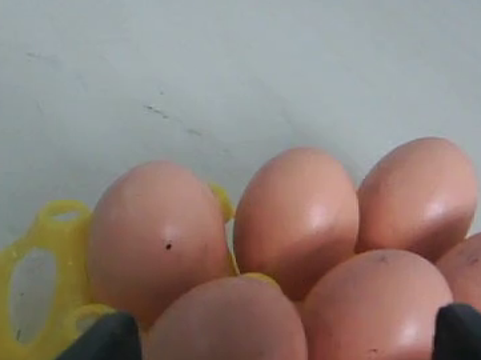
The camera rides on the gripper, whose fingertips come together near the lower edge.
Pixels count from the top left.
How far forward of the tool tip is the brown egg at pixel (296, 214), along the tool axis (millimetres)? A rough figure will do. Answer in JSON.
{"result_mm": 88}
